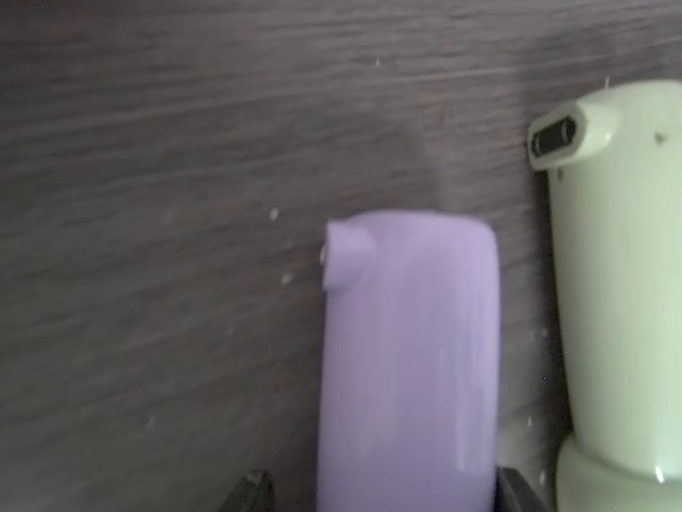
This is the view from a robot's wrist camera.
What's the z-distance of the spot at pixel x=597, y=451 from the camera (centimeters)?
Somewhere near 10.3 cm.
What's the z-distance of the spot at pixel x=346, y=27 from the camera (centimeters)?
Somewhere near 10.3 cm.
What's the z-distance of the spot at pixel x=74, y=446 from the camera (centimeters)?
Somewhere near 9.1 cm.
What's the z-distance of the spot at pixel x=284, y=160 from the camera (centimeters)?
Somewhere near 10.0 cm.
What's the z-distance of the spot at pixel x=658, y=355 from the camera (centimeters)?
Somewhere near 9.0 cm.
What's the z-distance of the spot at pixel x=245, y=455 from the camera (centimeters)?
Somewhere near 10.1 cm.
